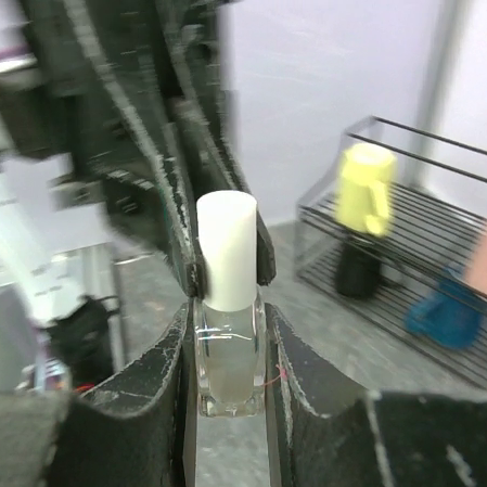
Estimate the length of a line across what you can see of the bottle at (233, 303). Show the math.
Actual size ≈ 2.0 cm
Endpoints: (194, 305), (261, 302)
Size in the image = √((261 − 194)² + (305 − 302)²) = 67 px
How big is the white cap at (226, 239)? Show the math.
Actual size ≈ 3.4 cm
Endpoints: (226, 190), (226, 311)
Size in the image = 311 − 190 = 121 px
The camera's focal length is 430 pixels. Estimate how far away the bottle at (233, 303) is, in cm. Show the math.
Depth = focal length × actual size ÷ size in the image = 430 × 2.0 ÷ 67 = 12.8 cm
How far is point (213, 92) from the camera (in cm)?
14.3
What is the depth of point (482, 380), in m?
0.601
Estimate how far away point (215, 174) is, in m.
0.134
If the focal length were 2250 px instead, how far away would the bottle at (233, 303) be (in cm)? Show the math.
Depth = focal length × actual size ÷ size in the image = 2250 × 2.0 ÷ 67 = 67.2 cm
